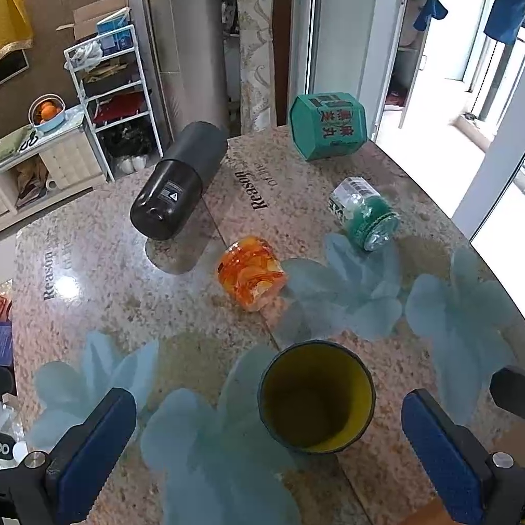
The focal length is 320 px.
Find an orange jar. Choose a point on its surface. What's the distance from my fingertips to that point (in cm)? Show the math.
Where the fingertips would meet: pixel (273, 383), depth ≈ 13.1 cm
Orange jar: pixel (251, 273), depth ≈ 30.2 cm
Forward = object depth - fingertip depth = 30.2 - 13.1 = 17.1 cm
Right of the fingertips ≈ -2.1 cm
Down from the fingertips ≈ -6.0 cm
Distance = √(forward² + right² + down²) = √(17.1² + (-2.1)² + (-6.0)²) = 18.2 cm
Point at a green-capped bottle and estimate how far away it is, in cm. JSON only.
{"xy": [364, 211], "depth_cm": 34.4}
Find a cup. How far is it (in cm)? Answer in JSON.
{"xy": [315, 400], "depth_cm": 29.8}
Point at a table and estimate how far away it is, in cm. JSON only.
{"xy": [114, 287], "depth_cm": 36.0}
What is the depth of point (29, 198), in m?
1.353
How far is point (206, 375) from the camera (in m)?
0.312
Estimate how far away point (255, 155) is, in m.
0.478
